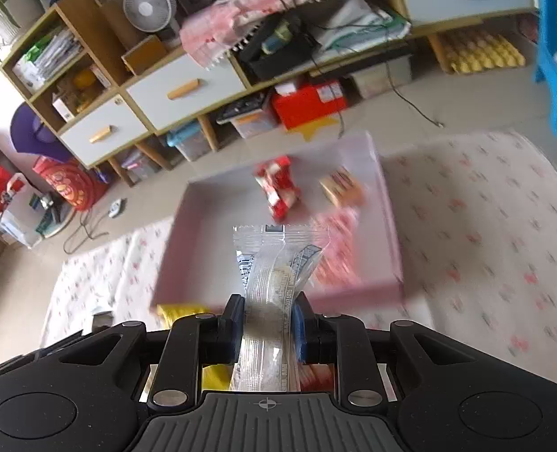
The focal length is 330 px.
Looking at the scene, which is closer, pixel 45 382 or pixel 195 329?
pixel 45 382

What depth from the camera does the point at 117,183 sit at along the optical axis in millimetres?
1420

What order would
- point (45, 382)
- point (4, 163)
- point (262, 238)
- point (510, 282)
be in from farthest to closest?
point (4, 163) > point (510, 282) > point (262, 238) > point (45, 382)

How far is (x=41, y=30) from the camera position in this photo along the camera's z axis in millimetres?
774

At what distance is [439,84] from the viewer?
923 millimetres

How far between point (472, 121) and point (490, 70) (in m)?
0.294

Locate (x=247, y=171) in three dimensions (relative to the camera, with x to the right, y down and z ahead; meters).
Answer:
(-0.039, -0.069, 0.422)

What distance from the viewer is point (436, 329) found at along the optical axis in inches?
9.71

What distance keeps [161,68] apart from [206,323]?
1024 mm

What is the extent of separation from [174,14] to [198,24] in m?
0.119

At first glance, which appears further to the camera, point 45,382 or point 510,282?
point 510,282

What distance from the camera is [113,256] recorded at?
49.3 cm

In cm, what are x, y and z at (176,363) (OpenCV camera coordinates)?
(-2.3, 3.1, 6.9)

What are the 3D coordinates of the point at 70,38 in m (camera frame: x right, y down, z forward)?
(-0.665, -0.603, 0.791)

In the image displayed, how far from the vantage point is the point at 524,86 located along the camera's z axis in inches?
30.08

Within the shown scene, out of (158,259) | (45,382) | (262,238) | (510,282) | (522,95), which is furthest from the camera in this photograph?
(522,95)

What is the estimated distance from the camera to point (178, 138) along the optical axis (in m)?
1.159

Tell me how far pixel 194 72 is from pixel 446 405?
3.460 ft

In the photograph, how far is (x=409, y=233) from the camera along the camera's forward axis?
0.314m

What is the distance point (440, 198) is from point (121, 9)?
1122mm

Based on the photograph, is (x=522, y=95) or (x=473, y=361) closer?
(x=473, y=361)

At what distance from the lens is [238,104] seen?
105.6 cm

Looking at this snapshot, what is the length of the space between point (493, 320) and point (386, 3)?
3.336 ft
